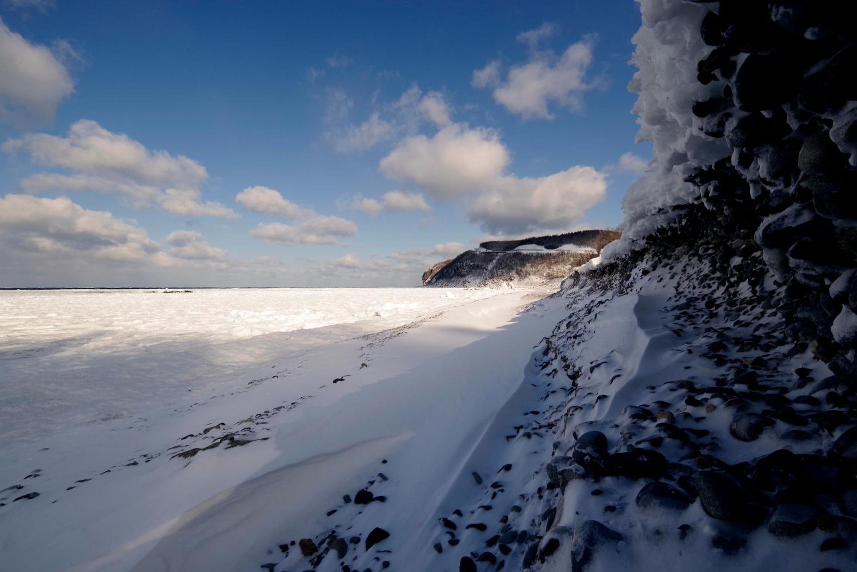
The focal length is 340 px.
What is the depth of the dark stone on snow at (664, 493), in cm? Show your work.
Edge pixels: (635, 497), (692, 500)
Real size ≈ 22.7 cm
Apparent size = √((692 − 635)² + (500 − 497)²) = 57 px
Distance from the camera = focal length × real size ÷ apparent size = 340 × 22.7 ÷ 57 = 135.4 cm
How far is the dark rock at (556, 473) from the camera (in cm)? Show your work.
Edge pixels: (567, 456), (554, 485)
Real size ≈ 17.6 cm
Apparent size = √((567 − 554)² + (485 − 456)²) = 32 px
Distance from the camera = focal length × real size ÷ apparent size = 340 × 17.6 ÷ 32 = 187.0 cm
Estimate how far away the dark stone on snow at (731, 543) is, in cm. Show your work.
Edge pixels: (710, 541), (746, 546)
Real size ≈ 11.9 cm
Apparent size = √((746 − 710)² + (546 − 541)²) = 36 px
Distance from the camera = focal length × real size ÷ apparent size = 340 × 11.9 ÷ 36 = 112.4 cm
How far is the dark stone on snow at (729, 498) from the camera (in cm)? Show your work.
Edge pixels: (696, 472), (755, 526)
Real size ≈ 28.5 cm
Apparent size = √((755 − 696)² + (526 − 472)²) = 80 px
Distance from the camera = focal length × real size ÷ apparent size = 340 × 28.5 ÷ 80 = 121.1 cm
